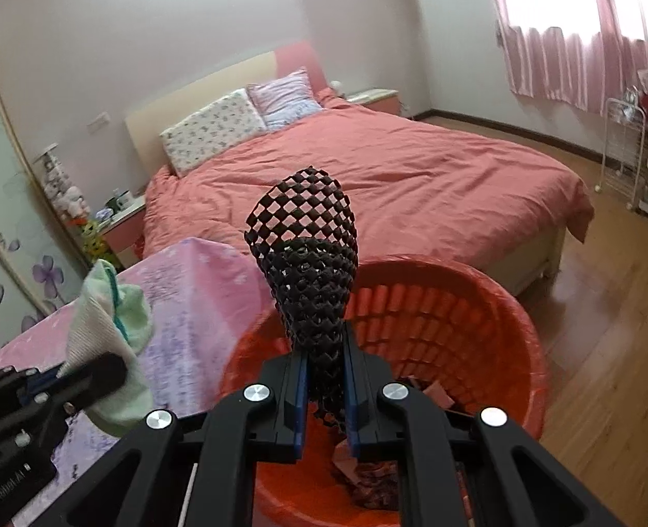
[INFO] the spot at pixel (563, 140) camera distance: 1.64 m
[INFO] salmon quilt (x, y): (378, 174)
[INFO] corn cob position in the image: not in frame
[INFO] depth to the spot at pixel (462, 128): 2.34 m
